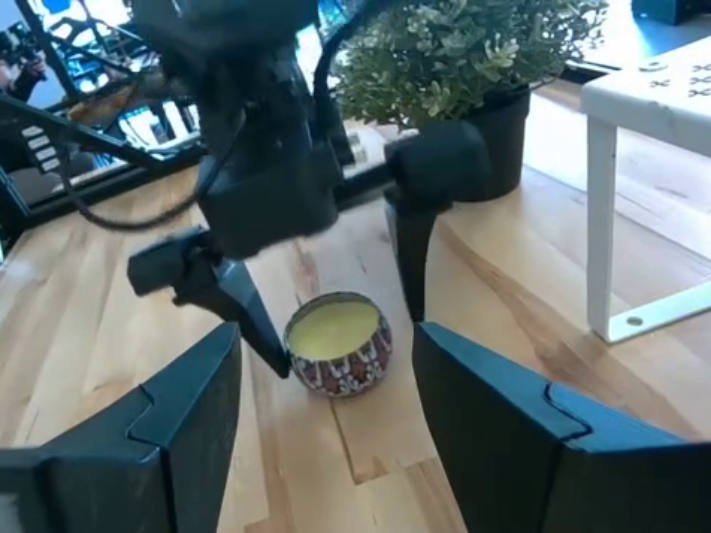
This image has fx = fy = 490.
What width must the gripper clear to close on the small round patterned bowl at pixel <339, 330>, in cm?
5.6 centimetres.
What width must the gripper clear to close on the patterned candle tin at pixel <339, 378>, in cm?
5.6 centimetres.
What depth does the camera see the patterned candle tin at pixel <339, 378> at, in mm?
264 millimetres.
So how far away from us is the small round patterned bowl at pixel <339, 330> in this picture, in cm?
27.9 centimetres.
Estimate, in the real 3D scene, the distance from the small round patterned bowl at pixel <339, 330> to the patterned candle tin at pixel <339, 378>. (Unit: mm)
28 millimetres.
